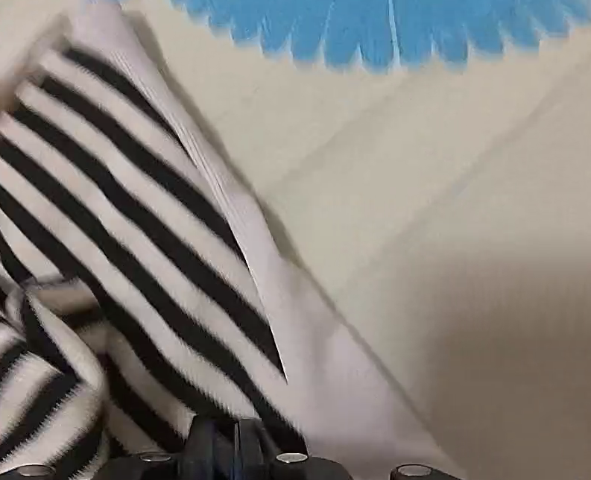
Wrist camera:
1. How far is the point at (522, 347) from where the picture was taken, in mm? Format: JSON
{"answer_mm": 161}
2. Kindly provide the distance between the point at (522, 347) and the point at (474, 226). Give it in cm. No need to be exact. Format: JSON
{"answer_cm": 4}
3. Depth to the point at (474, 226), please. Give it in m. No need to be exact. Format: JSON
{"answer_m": 0.18}
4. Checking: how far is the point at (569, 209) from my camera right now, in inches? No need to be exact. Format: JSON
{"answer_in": 7}
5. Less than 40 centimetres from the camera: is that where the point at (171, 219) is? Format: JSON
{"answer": true}
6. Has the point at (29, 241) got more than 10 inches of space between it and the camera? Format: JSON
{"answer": false}
